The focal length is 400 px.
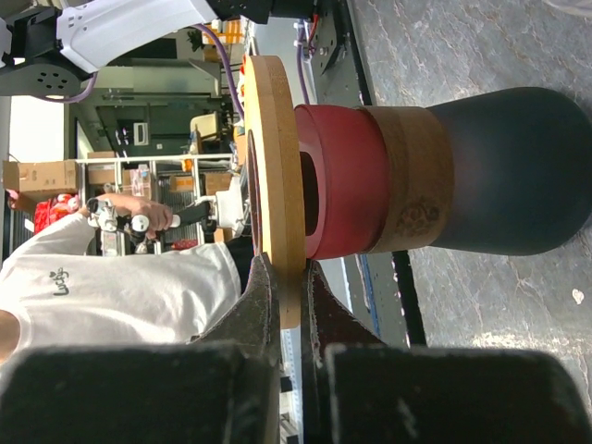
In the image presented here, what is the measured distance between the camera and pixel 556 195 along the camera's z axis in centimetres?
17.8

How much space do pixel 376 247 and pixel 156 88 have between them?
5735 millimetres

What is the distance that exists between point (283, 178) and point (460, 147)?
0.09 m

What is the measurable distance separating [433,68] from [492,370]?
0.30 metres

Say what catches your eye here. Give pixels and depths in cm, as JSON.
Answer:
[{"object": "red collar", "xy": [342, 180], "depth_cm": 15.5}, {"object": "wooden plate", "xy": [273, 166], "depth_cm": 12.4}]

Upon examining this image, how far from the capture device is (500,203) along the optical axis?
17.6 cm

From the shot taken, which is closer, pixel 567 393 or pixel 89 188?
pixel 567 393

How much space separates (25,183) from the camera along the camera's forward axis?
345.1cm

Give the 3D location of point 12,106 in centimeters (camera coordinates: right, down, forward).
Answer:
(-286.7, -116.5, 401.1)

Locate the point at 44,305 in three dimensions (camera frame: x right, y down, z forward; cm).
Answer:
(-65.1, 21.7, 102.8)

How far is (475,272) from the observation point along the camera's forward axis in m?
0.27

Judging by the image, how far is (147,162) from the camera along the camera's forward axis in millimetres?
3975

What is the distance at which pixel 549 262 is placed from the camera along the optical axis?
0.688 feet

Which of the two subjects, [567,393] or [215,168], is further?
[215,168]

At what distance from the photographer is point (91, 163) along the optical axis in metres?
3.69

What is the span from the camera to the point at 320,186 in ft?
0.52

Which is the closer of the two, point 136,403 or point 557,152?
point 136,403

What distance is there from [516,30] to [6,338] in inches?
44.70
